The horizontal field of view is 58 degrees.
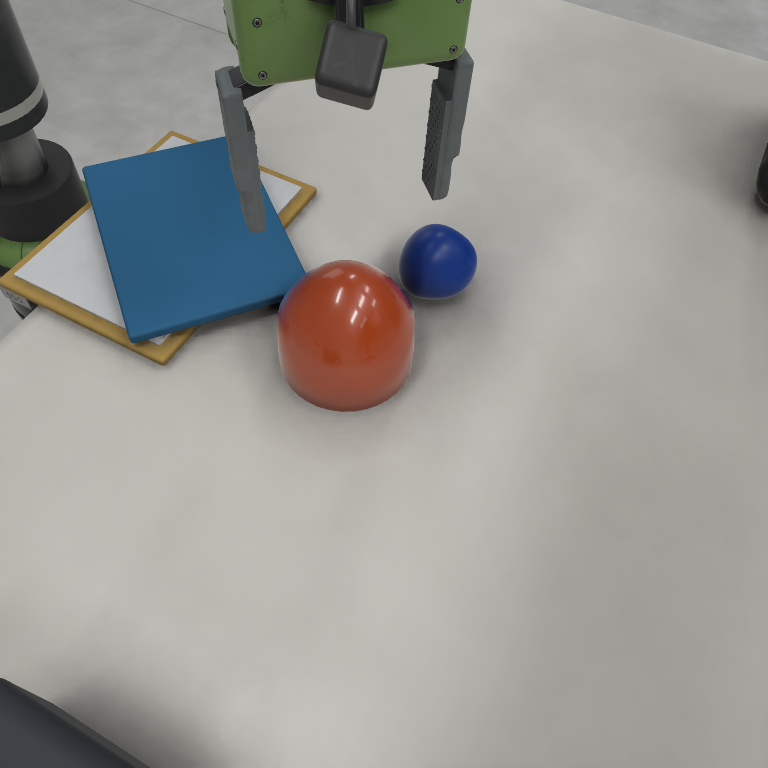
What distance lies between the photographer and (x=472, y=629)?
415mm

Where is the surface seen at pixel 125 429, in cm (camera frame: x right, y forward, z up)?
(-17.9, 48.0, -3.1)

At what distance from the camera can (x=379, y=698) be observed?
391 millimetres

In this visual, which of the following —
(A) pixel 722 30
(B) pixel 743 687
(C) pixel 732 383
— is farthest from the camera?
(A) pixel 722 30

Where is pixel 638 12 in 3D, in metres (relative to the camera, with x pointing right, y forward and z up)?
(0.836, 2.283, 1.220)

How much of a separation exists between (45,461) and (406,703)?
0.281 meters

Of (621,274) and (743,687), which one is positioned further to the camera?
(621,274)

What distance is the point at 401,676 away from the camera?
0.398 meters

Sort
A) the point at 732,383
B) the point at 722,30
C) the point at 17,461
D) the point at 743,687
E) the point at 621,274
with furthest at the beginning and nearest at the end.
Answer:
the point at 722,30 → the point at 621,274 → the point at 732,383 → the point at 17,461 → the point at 743,687

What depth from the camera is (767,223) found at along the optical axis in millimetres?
626

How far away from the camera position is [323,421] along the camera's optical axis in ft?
1.610

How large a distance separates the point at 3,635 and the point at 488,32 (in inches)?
29.32

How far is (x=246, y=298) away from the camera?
524 mm

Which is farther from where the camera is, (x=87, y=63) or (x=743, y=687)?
(x=87, y=63)

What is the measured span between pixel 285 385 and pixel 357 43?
0.932ft

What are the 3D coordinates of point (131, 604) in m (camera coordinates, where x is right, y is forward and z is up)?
(-0.150, 0.414, -0.131)

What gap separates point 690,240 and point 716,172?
10.5 cm

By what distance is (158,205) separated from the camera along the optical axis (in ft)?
1.888

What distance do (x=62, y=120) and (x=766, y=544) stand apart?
1.949m

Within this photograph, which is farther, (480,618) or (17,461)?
(17,461)

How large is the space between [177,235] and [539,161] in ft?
1.125

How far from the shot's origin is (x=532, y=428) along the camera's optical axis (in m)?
0.495

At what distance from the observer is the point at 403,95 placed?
2.332ft
